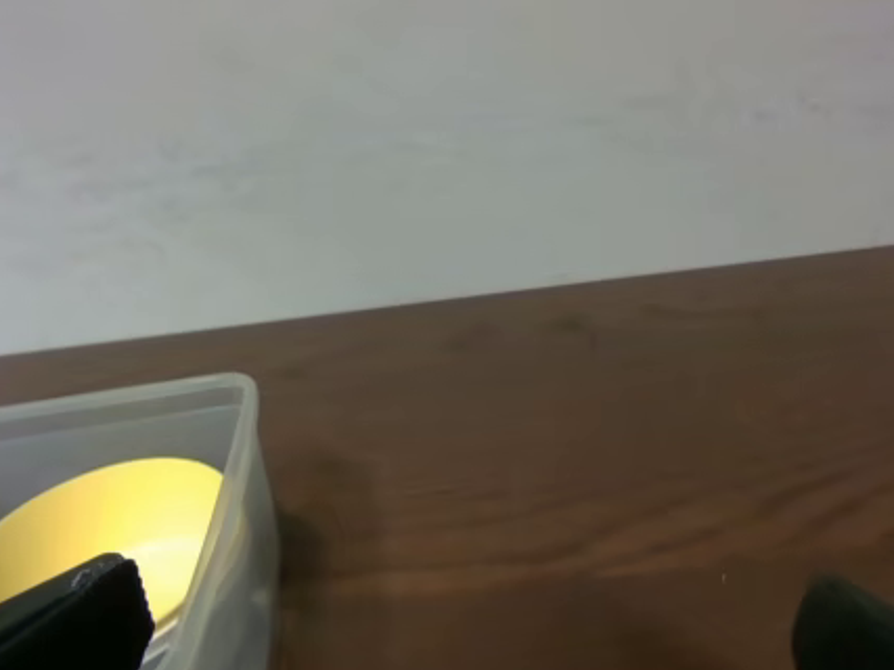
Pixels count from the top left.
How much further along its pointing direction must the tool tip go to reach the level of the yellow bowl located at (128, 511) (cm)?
19.3 centimeters.
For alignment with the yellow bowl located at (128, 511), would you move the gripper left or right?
Left.
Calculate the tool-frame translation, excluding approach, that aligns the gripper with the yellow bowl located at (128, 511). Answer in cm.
Left 16.0 centimeters and down 12.4 centimeters.
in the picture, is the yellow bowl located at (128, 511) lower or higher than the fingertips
Higher.
